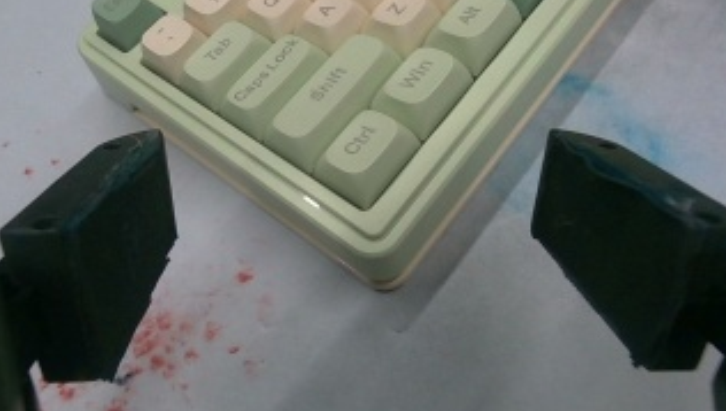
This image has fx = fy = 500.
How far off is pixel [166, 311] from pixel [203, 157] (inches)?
2 inches
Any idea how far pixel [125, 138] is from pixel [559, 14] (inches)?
5 inches
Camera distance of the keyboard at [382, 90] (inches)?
5 inches
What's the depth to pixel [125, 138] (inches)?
4 inches
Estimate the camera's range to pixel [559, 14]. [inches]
5 inches
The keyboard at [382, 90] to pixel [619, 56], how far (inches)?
3 inches
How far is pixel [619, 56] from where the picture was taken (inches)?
6 inches
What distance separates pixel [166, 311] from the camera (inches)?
6 inches
